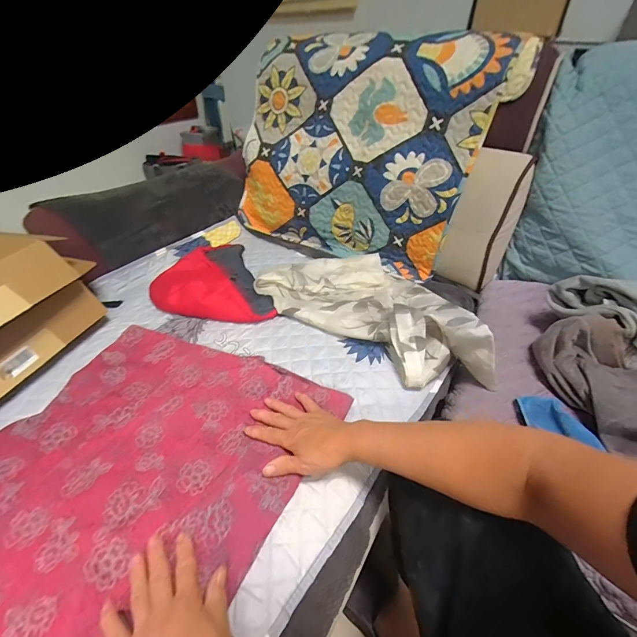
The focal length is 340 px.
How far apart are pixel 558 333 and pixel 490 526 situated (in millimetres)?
394

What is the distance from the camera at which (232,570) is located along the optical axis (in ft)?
1.282

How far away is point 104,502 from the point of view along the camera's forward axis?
17.59 inches

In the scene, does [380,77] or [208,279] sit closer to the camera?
[208,279]

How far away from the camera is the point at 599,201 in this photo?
730 millimetres

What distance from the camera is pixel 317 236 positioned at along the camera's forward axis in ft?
3.534

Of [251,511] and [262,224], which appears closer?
[251,511]

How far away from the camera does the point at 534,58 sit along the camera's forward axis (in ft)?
2.512

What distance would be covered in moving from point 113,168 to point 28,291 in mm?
2073

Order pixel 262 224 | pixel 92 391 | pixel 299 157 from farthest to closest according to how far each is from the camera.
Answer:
1. pixel 262 224
2. pixel 299 157
3. pixel 92 391

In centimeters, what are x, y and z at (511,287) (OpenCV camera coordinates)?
(49.2, -7.9, 86.0)

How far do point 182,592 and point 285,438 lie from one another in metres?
0.201

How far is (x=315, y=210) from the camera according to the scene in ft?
3.408

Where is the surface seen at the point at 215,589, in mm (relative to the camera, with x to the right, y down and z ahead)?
(-110, 292, 363)

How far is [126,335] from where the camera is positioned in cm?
68.6

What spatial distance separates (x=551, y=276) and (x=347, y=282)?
0.490m

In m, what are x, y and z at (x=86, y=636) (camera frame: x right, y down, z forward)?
(-0.236, 0.324, 0.344)

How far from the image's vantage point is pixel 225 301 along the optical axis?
0.737 meters

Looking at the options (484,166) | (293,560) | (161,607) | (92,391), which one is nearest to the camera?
(161,607)

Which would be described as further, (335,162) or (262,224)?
(262,224)

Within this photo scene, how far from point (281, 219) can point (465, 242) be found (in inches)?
23.01

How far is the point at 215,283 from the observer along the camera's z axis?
2.587 ft

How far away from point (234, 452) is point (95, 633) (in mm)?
223
